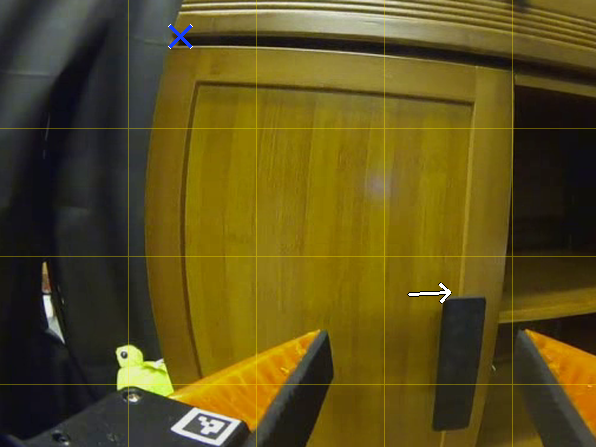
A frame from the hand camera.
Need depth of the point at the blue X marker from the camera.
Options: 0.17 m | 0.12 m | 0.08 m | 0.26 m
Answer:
0.26 m
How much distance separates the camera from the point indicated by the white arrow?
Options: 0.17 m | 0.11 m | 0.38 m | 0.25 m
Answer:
0.25 m
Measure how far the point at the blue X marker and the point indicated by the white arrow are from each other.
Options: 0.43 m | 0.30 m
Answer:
0.30 m
